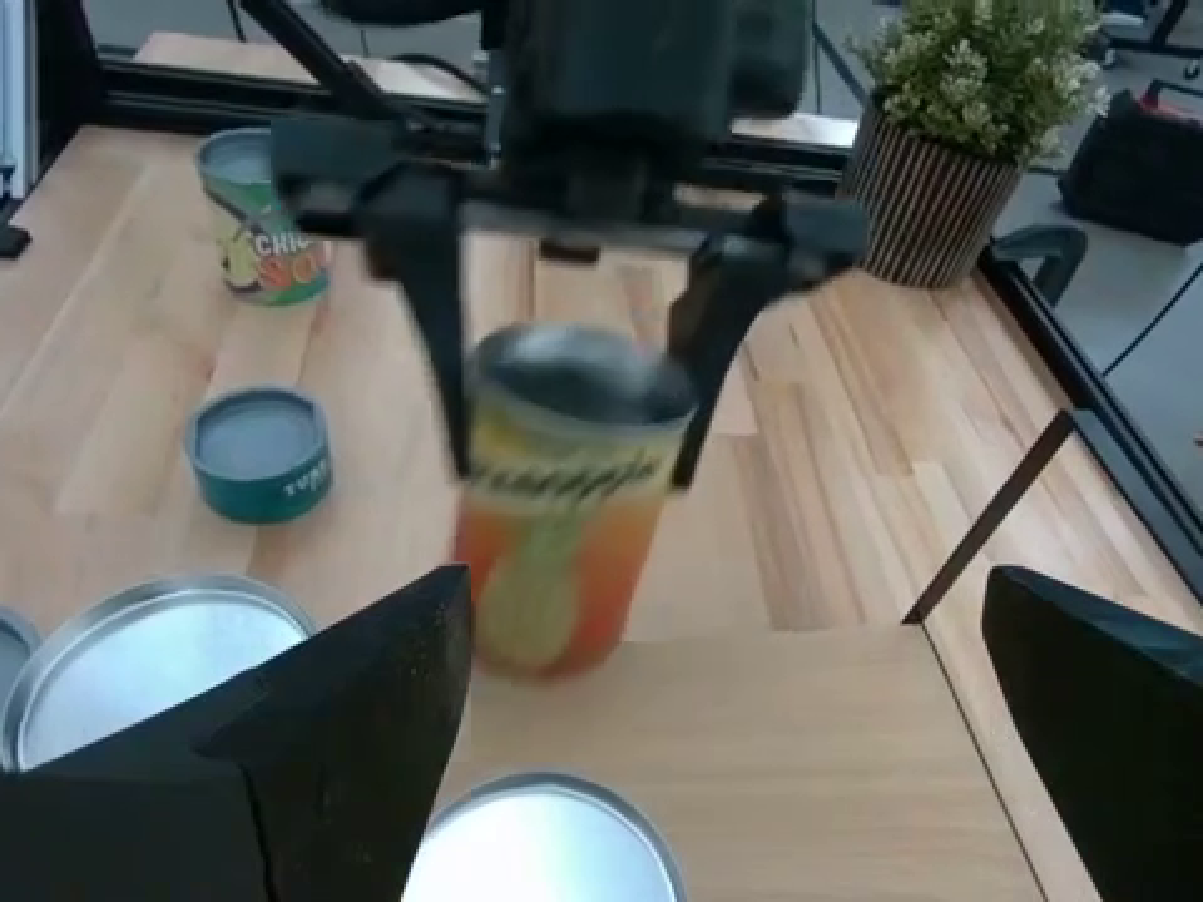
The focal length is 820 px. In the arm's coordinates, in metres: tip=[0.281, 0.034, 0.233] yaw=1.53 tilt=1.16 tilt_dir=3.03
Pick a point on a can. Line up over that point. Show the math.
Can: pixel (560, 514)
Going straight down, the gripper lands: below the picture
Offset right in the picture: about -0.025 m
Offset up in the picture: about 0.099 m
Picture right, in the arm's axes = (cos(yaw), sin(yaw)) = (cos(1.53), sin(1.53)) = (0.041, 0.999)
Picture up, in the arm's axes = (-sin(yaw), cos(yaw)) = (-0.999, 0.041)
Move = offset right * picture right + offset up * picture up = -0.025 * (0.041, 0.999) + 0.099 * (-0.999, 0.041) = (-0.100, -0.021) m
Target = tip + move = (0.281, 0.034) + (-0.100, -0.021) = (0.181, 0.013) m
Length of the move = sqrt((-0.100)^2 + (-0.021)^2) = 0.102 m
Lined up before the move (within 0.02 m)? 0.102 >= 0.02, so no
